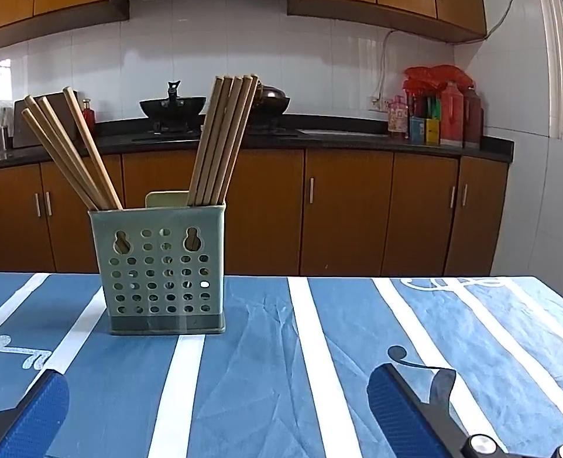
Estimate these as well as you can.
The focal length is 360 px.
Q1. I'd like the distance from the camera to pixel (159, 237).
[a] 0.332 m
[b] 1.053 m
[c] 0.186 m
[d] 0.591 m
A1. a

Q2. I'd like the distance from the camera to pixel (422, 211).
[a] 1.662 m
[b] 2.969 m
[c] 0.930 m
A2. a

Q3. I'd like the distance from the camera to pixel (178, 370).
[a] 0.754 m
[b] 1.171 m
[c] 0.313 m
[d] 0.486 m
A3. c

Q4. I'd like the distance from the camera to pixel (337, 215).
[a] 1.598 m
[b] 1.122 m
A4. a

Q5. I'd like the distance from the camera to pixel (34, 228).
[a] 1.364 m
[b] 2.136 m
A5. a

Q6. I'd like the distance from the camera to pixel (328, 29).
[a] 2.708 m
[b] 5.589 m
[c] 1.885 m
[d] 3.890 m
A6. c

